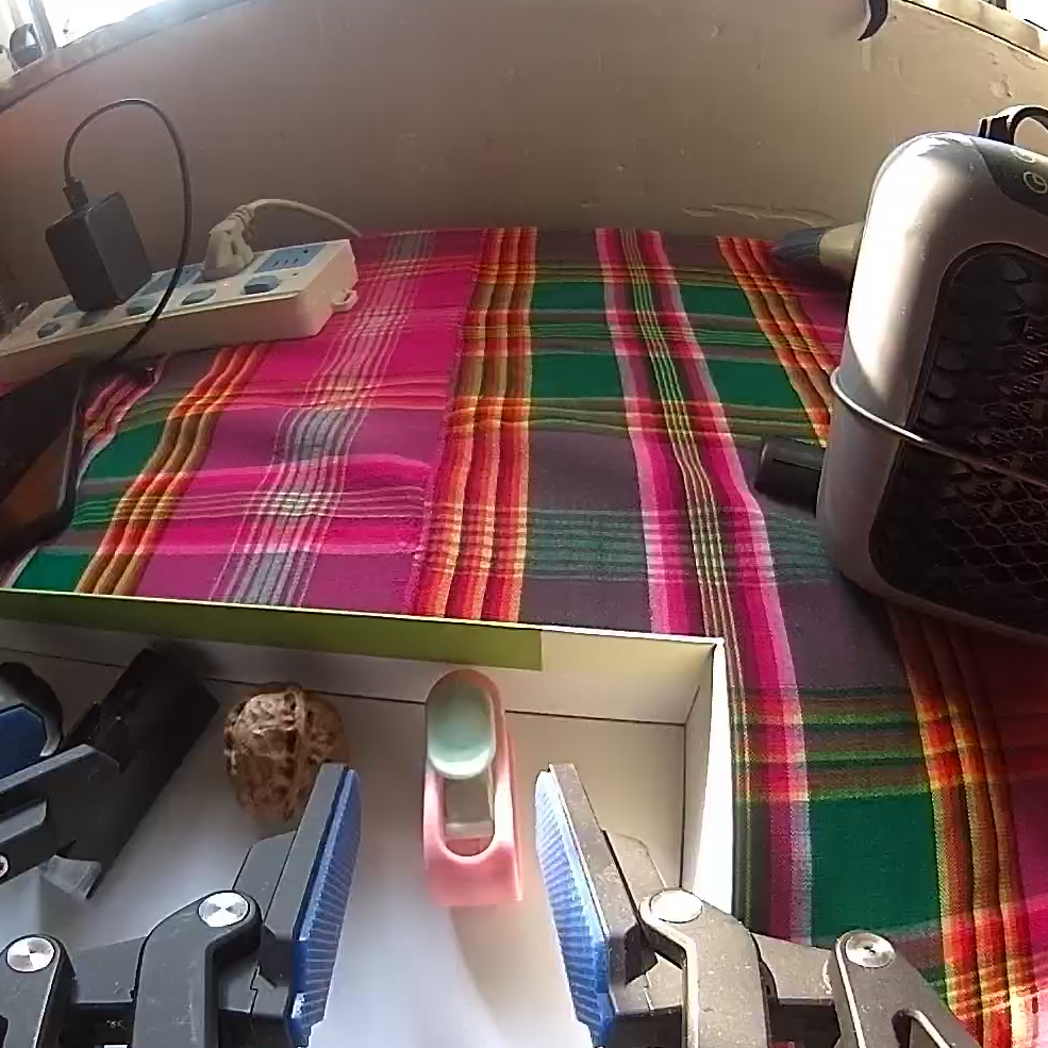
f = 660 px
**Question:** Viewing this image upside down (turned, not mirrored), which side of the power strip is the pink clip on, left or right?
**Answer:** Left.

**Question:** If the photo were rotated 90 degrees counterclockwise, would the power strip appear above or below the pink clip?
**Answer:** Below.

**Question:** If a grayscale depth render shows close things white and distant things black, which would be blacker, the pink clip or the power strip?
**Answer:** The power strip.

